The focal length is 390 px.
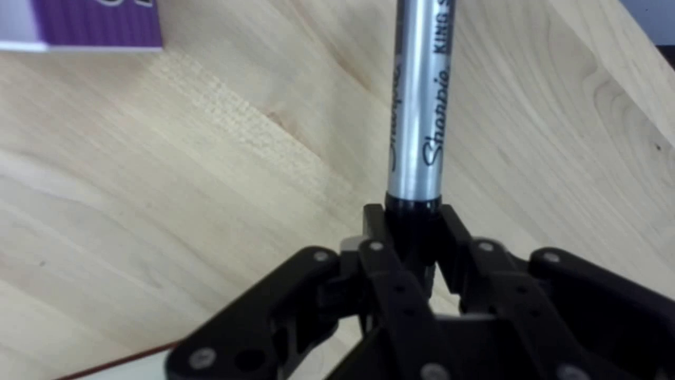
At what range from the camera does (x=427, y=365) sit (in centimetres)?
7.2

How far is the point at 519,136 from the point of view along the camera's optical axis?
0.663 feet

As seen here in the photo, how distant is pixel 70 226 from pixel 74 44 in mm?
130

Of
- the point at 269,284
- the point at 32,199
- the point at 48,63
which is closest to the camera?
the point at 269,284

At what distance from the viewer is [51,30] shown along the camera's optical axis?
10.5cm

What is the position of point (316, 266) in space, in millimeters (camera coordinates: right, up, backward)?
(-7, -22, -114)

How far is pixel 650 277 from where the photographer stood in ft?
0.779

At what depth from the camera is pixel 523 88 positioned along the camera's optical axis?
193 millimetres

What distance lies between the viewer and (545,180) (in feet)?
0.693

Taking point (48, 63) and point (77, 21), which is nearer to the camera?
point (77, 21)

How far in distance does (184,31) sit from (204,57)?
0.043 feet

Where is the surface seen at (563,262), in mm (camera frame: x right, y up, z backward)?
(68, -22, -118)

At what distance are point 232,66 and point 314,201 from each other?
79mm

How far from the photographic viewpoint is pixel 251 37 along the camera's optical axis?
0.588 feet

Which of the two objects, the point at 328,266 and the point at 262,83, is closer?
the point at 328,266

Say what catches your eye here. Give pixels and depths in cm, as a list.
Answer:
- box (106, 26): 13.1 cm
- marker (421, 106): 14.2 cm

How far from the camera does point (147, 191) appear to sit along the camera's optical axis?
0.665 ft

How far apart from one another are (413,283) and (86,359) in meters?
0.247
